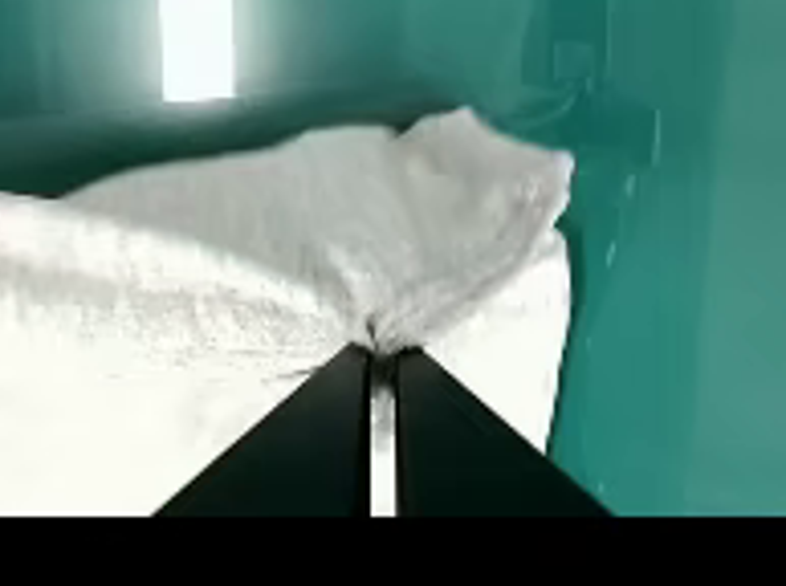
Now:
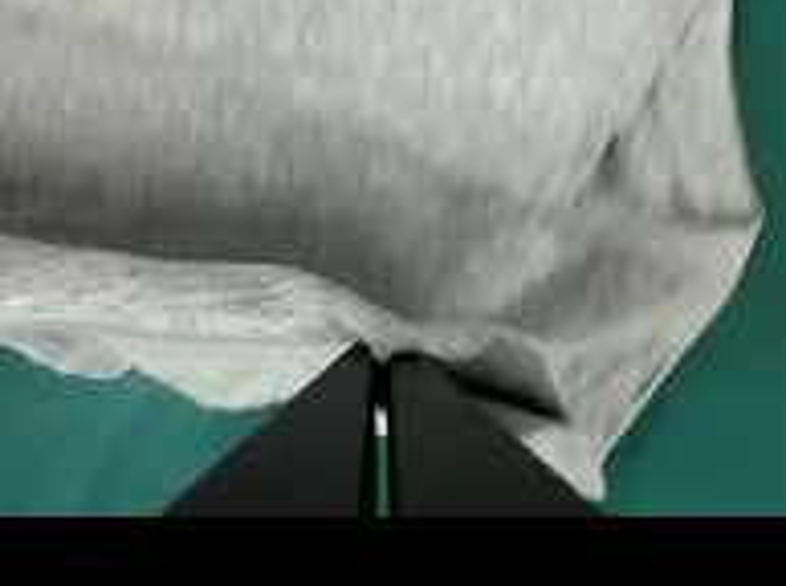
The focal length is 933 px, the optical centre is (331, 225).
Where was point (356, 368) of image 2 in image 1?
on the gripper
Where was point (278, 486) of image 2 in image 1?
on the gripper
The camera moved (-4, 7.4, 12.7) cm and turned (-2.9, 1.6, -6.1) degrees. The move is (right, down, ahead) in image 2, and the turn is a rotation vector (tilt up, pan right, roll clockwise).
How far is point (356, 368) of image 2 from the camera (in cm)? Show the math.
Same point in image 1: it moves with the camera, so can't triangulate
Estimated depth ~ 15.1 cm
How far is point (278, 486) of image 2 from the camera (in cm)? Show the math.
Same point in image 1: it moves with the camera, so can't triangulate
Estimated depth ~ 11.1 cm
